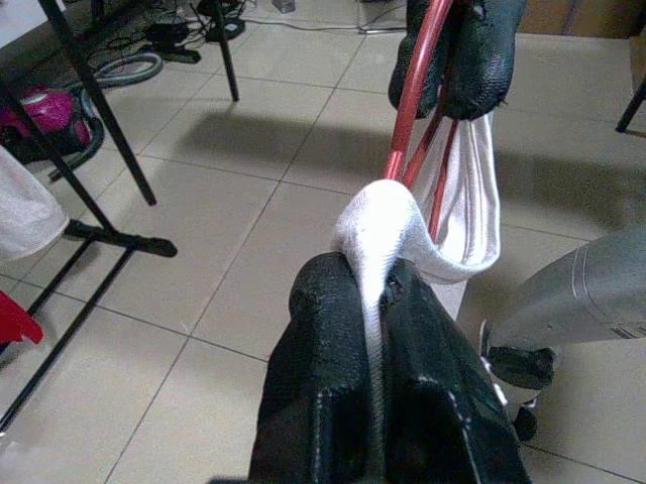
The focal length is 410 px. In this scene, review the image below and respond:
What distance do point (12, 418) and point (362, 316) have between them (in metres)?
1.11

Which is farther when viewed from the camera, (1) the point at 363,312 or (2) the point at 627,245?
(2) the point at 627,245

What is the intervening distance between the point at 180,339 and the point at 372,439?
976 millimetres

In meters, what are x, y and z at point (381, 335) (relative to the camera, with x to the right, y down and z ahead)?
(0.009, 0.016, 0.071)

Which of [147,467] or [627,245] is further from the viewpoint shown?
[147,467]

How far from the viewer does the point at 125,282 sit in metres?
1.07

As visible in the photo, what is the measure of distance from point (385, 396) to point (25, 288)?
1.31 metres

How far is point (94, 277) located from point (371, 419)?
1.20 m

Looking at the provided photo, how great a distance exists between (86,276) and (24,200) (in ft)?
1.13

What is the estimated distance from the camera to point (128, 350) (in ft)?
3.11

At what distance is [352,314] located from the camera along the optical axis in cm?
6.9

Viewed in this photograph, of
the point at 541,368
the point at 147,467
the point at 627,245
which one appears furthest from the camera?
the point at 147,467

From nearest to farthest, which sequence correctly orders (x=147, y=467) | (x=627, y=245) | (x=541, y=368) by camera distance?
(x=627, y=245) → (x=541, y=368) → (x=147, y=467)

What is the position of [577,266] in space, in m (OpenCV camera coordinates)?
(0.264, 0.023, 0.429)

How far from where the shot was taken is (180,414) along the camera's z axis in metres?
0.86

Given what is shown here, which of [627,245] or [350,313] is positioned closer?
[350,313]

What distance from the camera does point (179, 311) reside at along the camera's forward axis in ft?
3.29

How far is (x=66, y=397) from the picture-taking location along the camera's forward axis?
89.1cm

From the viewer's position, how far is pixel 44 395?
0.90 m

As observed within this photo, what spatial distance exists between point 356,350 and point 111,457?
963 millimetres

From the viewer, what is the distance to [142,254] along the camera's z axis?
3.678 feet

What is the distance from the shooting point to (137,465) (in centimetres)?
80.8

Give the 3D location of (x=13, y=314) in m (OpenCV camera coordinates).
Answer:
(-0.627, 0.138, 0.811)
